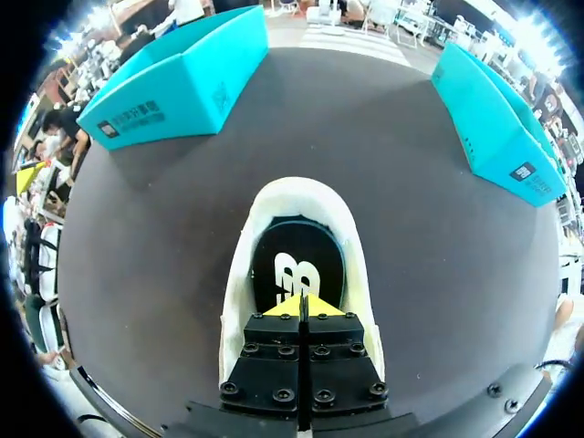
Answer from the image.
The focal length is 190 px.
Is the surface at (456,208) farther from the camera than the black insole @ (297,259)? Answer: yes
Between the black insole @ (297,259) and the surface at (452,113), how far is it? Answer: 41.4 centimeters
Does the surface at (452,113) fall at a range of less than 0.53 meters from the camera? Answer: yes
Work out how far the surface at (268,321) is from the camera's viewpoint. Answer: 7.7 centimeters
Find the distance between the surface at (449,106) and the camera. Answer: 25.6 centimeters
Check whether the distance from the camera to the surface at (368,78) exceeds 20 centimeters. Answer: yes
